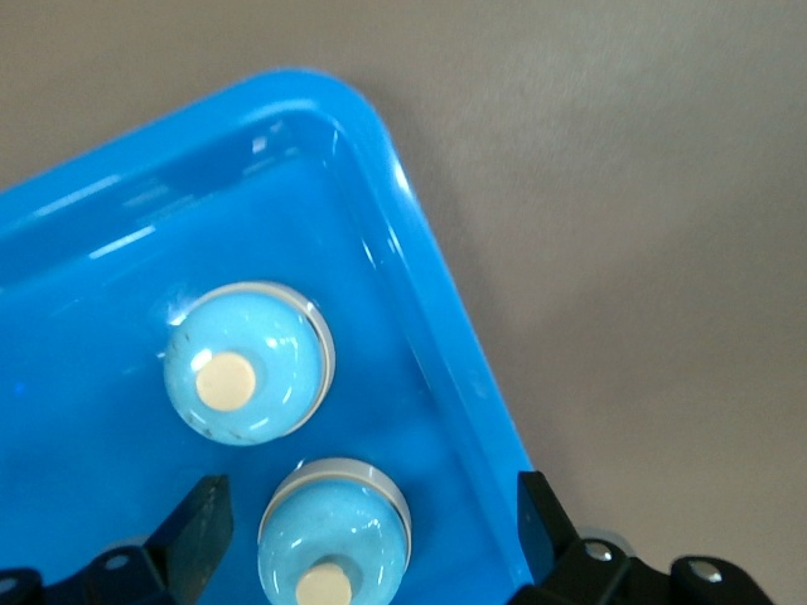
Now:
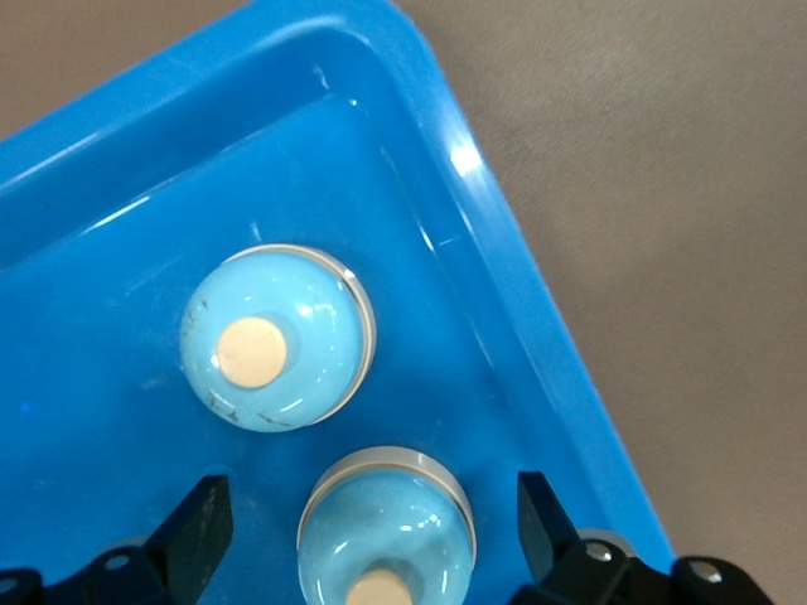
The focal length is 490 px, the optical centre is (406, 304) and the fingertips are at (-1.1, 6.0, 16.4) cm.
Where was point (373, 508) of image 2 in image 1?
[325, 512]
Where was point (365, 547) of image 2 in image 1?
[316, 545]
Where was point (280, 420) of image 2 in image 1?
[248, 436]
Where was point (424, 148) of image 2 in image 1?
[377, 211]
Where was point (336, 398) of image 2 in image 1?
[297, 417]
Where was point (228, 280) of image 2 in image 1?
[208, 317]
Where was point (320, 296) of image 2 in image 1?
[285, 332]
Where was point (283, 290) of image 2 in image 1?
[254, 327]
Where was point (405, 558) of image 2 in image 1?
[348, 555]
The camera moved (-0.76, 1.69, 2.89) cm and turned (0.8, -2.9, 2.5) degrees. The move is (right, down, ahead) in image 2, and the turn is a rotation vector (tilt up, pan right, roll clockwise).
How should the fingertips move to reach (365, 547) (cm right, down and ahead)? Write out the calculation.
Same point in image 1: (316, 545)
Lens distortion: small, but there's too little parallax to triangulate reliably
Estimated depth ≈ 14.8 cm
Right of the camera = (x - centre x) · depth / focal length = (365 - 406) · 14.8 / 490 = -1.2 cm
Down from the camera = (y - centre y) · depth / focal length = (547 - 304) · 14.8 / 490 = 7.3 cm
Offset = (right, down, depth) - fingertips = (-1.2, 7.3, 14.8) - (-1.1, 6.0, 16.4) = (-0.1, 1.3, -1.6) cm
Between the fingers? maybe
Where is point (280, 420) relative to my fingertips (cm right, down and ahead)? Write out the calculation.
Same point in image 1: (248, 436)
Lens distortion: small
With the camera's turn undone = (248, 436) rotated by (-0.8, 2.9, -2.5) degrees = (280, 448)
Parallax in y = 448 - 420 = 28 px
Pixels from centre = 448 - 304 = 144 px
Depth = (focal length · move down - pixels from centre · move ahead) / parallax = (490 · 1.69 - 144 · 2.89) / 28 = (828.1 - 416.16) / 28 = 411.94 / 28 = 14.7 cm
Right of the camera = (x - centre x) · depth / focal length = (280 - 406) · 14.7 / 490 = -3.8 cm
Down from the camera = (y - centre y) · depth / focal length = (420 - 304) · 14.7 / 490 = 3.5 cm
Offset = (right, down, depth) - fingertips = (-3.8, 3.5, 14.7) - (-1.1, 6.0, 16.4) = (-2.7, -2.5, -1.7) cm
Between the fingers? no
